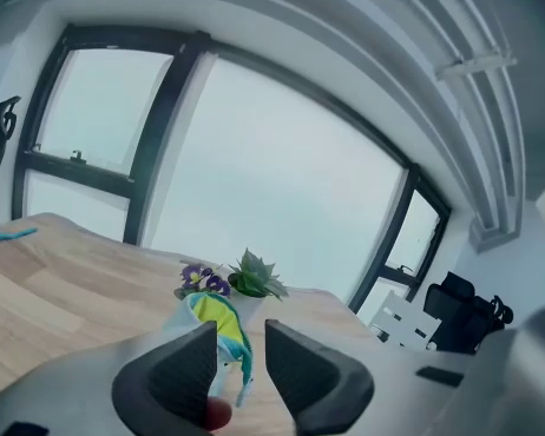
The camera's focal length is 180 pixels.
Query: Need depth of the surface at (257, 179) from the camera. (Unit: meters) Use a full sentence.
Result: Along the camera's viewing axis, the surface at (257, 179) is 0.993 meters out.
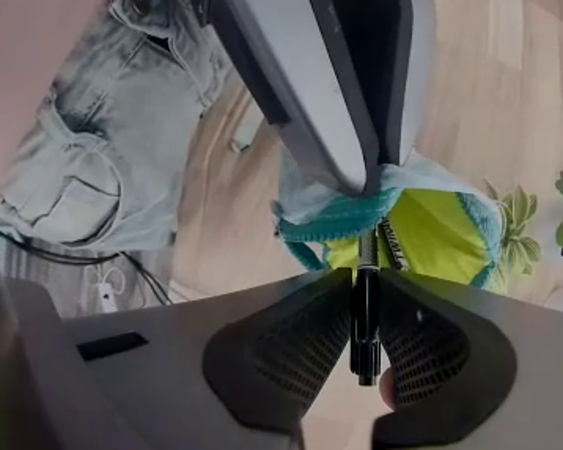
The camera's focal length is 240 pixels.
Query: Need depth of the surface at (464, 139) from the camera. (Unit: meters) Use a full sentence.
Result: Along the camera's viewing axis, the surface at (464, 139) is 0.199 meters out.
